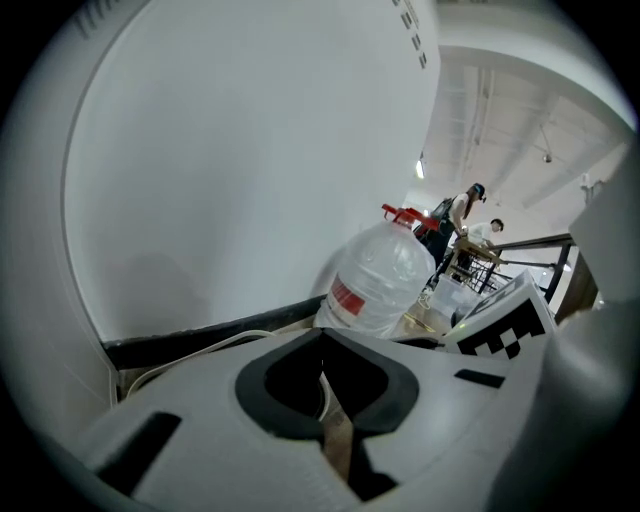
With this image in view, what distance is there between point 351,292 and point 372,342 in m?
0.338

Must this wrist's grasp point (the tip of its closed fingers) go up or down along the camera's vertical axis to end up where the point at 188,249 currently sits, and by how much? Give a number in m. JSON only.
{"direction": "up", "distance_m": 0.062}

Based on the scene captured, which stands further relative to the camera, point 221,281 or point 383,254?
point 383,254

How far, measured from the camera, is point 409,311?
0.995 m

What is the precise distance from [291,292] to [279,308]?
0.217 ft

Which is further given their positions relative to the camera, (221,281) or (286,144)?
(221,281)

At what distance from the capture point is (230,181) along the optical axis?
0.218m

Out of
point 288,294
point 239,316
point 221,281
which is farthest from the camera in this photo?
point 288,294

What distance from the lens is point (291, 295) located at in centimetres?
48.4

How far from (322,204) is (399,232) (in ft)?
0.735

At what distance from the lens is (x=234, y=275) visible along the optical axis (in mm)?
303

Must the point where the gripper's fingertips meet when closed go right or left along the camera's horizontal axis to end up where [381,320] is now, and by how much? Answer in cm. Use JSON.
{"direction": "right", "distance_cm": 16.6}

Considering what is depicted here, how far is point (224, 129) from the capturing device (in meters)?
0.168

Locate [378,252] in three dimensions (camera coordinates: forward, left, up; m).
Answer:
(0.383, -0.154, 0.006)

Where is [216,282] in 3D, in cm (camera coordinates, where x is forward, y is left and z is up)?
(27.7, 21.5, -5.8)

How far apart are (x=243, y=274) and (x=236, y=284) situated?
0.029 metres

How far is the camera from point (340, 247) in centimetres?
56.6

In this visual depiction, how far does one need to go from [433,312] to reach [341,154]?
1.477 meters

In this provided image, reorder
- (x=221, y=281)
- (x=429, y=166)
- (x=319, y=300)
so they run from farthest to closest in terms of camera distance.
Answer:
(x=429, y=166) > (x=319, y=300) > (x=221, y=281)

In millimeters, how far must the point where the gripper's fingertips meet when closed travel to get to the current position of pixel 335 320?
360

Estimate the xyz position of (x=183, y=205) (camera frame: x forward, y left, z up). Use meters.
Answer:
(0.180, 0.210, 0.076)

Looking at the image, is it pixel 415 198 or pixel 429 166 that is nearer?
pixel 429 166

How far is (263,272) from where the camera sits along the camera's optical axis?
359 mm

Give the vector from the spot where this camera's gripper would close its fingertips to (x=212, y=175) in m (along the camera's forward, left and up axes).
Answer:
(0.083, 0.177, 0.178)

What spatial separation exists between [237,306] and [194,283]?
13.1 centimetres

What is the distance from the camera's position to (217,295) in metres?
0.290

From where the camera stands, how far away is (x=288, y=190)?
308 millimetres
